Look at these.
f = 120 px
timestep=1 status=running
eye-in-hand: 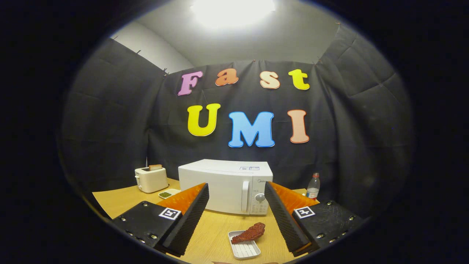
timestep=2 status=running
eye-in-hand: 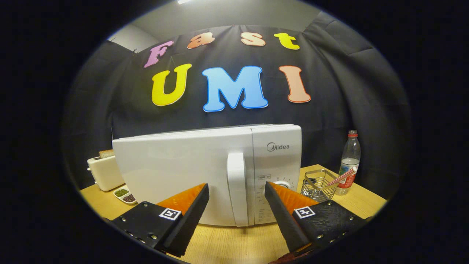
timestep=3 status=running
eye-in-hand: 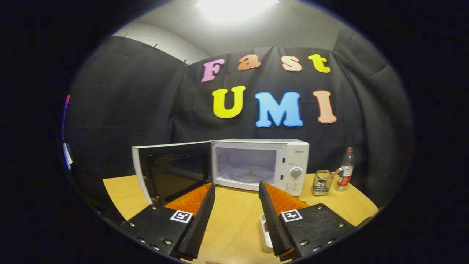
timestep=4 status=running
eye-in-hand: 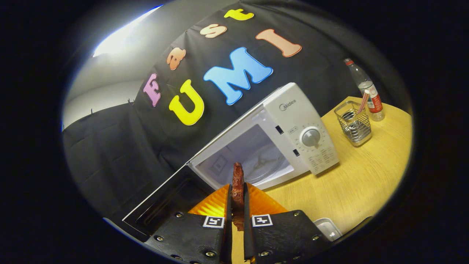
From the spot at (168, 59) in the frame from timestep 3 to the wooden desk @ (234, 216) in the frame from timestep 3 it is 171.5 centimetres.
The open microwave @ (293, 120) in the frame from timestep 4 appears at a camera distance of 20.4 centimetres.
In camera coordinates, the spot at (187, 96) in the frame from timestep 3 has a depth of 110.0 centimetres.
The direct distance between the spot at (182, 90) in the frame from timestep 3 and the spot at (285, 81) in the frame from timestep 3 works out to 103.0 centimetres.
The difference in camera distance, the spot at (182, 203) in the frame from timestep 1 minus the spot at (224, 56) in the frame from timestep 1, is -202.4 centimetres.
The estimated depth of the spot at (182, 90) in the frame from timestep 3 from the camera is 112.4 centimetres.
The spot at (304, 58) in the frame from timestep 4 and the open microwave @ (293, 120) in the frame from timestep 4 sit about 59.1 centimetres from each other.
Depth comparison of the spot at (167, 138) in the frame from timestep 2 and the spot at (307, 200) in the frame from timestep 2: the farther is the spot at (167, 138) in the frame from timestep 2.
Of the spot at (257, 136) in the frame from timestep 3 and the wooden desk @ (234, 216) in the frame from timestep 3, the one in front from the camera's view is the wooden desk @ (234, 216) in the frame from timestep 3.
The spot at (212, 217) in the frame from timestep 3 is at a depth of 28.2 centimetres.
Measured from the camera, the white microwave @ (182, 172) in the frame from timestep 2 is 15.6 centimetres away.
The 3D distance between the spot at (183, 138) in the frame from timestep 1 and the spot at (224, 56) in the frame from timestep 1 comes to 237.0 centimetres.
